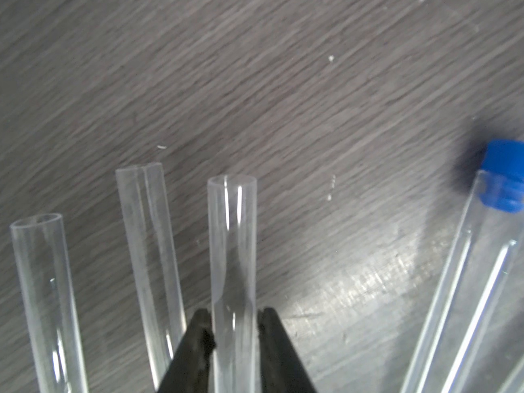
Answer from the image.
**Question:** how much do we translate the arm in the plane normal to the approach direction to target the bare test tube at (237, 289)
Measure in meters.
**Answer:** Right by 0.004 metres, then up by 0.009 metres.

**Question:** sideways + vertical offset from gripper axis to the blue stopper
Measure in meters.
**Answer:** Right by 0.090 metres, then up by 0.054 metres.

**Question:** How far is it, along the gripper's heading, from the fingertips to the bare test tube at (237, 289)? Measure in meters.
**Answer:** 0.008 metres.

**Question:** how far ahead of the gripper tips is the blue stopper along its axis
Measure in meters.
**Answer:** 0.013 metres.

